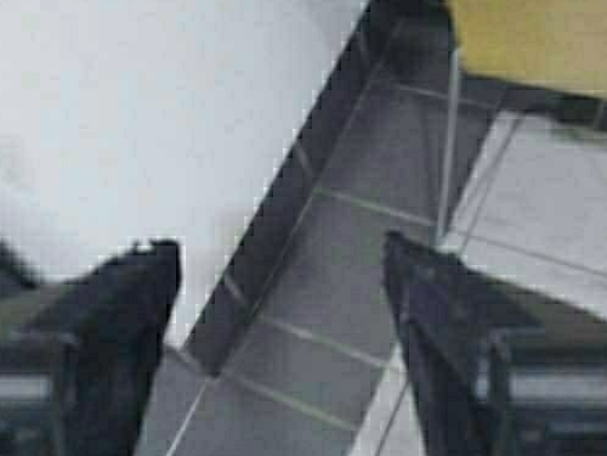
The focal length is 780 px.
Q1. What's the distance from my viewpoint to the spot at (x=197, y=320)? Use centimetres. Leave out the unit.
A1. 123.4

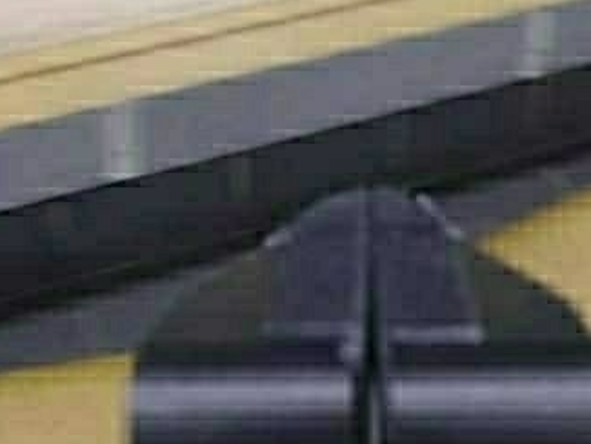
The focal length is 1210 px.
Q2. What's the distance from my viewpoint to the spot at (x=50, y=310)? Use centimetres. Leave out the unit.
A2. 177.2

